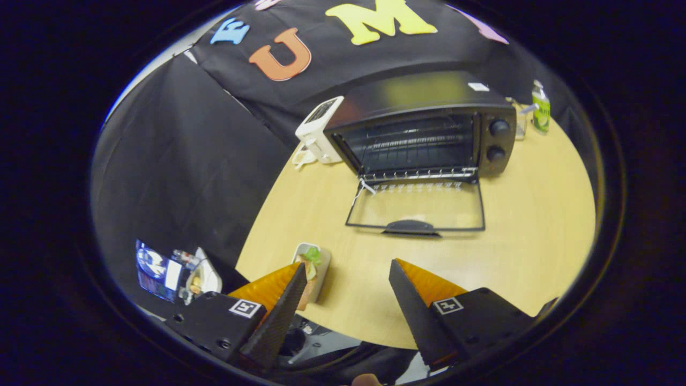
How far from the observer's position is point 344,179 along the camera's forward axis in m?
0.502

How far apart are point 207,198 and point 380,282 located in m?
0.909

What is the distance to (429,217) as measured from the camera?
0.313 metres

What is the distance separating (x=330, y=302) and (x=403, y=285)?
0.822 ft

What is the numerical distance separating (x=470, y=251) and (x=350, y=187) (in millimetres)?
346

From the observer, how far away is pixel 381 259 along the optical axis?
0.298m

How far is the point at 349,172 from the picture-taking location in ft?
1.684

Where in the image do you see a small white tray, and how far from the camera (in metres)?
(312, 271), 0.281 metres

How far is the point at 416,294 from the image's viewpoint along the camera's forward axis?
0.083m

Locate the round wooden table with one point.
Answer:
(536, 225)

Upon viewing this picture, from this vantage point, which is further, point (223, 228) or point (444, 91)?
point (223, 228)

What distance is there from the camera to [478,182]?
0.278m

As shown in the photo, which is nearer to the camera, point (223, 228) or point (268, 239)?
point (268, 239)

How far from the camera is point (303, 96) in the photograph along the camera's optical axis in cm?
64.8

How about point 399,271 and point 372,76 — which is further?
point 372,76

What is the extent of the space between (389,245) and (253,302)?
281 mm

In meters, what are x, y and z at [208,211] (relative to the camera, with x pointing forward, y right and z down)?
(0.691, -0.743, 0.100)

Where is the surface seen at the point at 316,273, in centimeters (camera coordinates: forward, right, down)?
(29.0, -5.9, 17.0)

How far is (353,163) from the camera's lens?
37.9 centimetres
